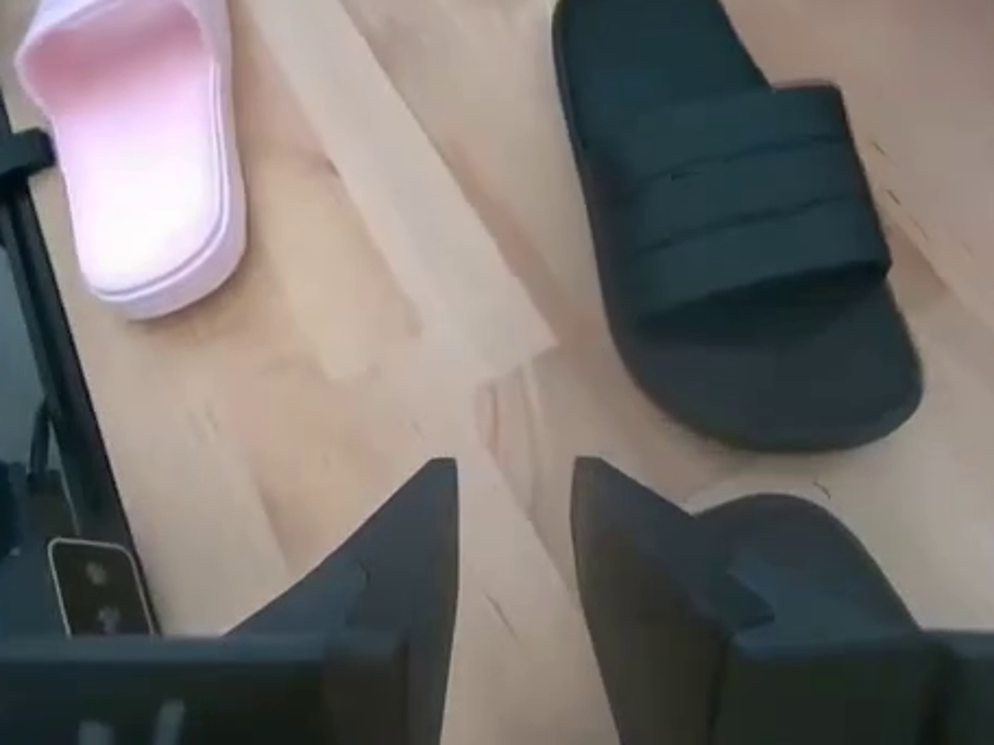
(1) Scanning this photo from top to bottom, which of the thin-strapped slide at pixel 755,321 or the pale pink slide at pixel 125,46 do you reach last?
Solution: the thin-strapped slide
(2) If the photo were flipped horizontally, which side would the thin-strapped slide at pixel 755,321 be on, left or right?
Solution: left
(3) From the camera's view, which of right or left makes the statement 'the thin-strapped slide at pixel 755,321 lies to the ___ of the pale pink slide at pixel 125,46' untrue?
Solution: left
